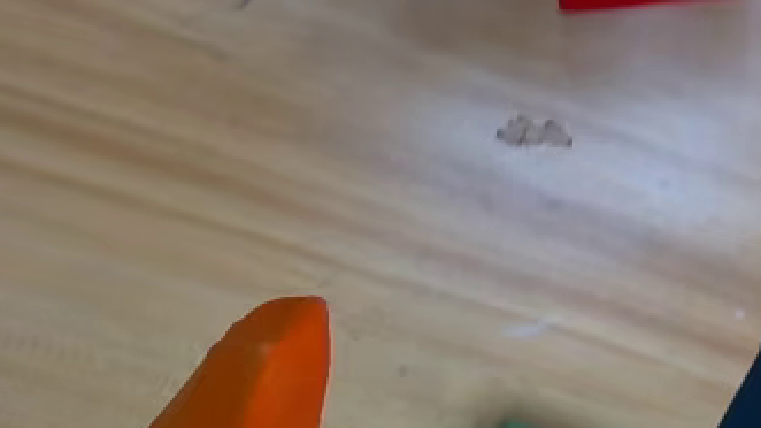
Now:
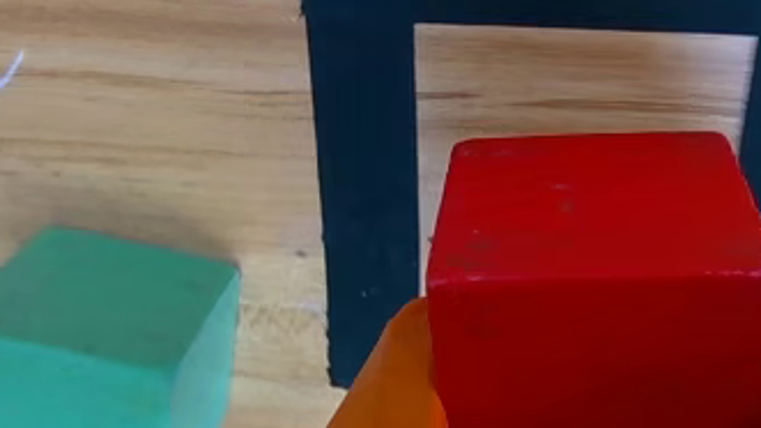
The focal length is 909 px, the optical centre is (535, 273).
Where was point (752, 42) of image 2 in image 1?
out of view
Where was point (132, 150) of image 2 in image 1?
[595, 390]
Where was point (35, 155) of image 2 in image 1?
[524, 375]
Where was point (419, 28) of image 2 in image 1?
out of view
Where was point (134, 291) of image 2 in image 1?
out of view
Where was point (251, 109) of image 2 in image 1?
[692, 388]
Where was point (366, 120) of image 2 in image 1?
out of view
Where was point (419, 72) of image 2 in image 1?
out of view
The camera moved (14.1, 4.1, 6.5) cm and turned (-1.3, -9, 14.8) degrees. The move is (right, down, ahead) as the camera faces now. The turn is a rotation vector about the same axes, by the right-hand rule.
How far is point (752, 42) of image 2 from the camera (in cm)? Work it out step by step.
Same point in image 1: out of view, so can't triangulate
Estimated depth ≈ 16.5 cm
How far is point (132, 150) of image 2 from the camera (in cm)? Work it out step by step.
Same point in image 1: (595, 390)
Lens distortion: small
Without the rotation = (595, 390) rotated by (1.3, 9, -14.8) degrees = (765, 334)
Parallax in x = 765 − 132 = 633 px
Pixels from centre = 765 − 535 = 230 px
Depth = (focal length × move right − pixels from centre × move ahead) ÷ parallax = (909 × 14.1 − 230 × 6.5) ÷ 633 = (12816.9 − 1495) ÷ 633 = 11321.9 ÷ 633 = 17.9 cm
